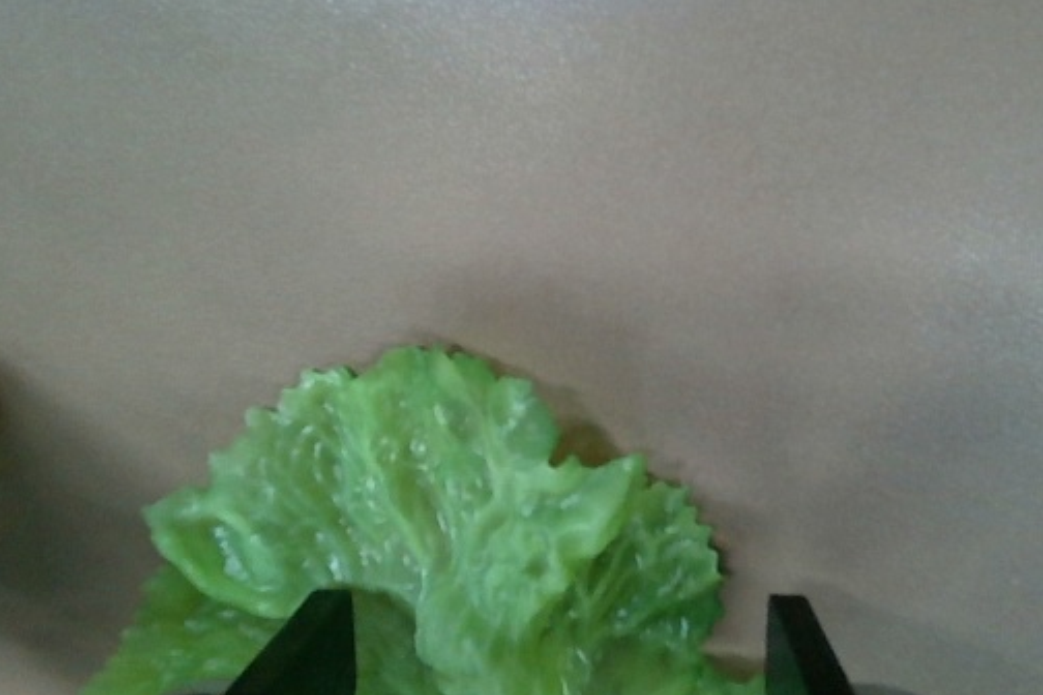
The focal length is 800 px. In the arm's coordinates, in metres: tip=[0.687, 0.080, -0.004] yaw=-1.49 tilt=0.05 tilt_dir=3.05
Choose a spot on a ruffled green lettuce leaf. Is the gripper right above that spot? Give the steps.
Ruffled green lettuce leaf: pixel (472, 555)
Where the gripper would land: (567, 621)
Gap right in the picture: about -0.015 m
Gap up in the picture: about 0.024 m
Picture right, in the arm's axes = (cos(yaw), sin(yaw)) = (cos(-1.49), sin(-1.49)) = (0.081, -0.997)
Picture up, in the arm's axes = (-sin(yaw), cos(yaw)) = (0.997, 0.081)
Move = gap right * picture right + gap up * picture up = -0.015 * (0.081, -0.997) + 0.024 * (0.997, 0.081) = (0.023, 0.017) m
New position = tip + move = (0.687, 0.080) + (0.023, 0.017) = (0.710, 0.097) m
Distance to move = sqrt(0.023^2 + 0.017^2) = 0.029 m
Lined up (within 0.02 m)? 0.029 >= 0.02, so no
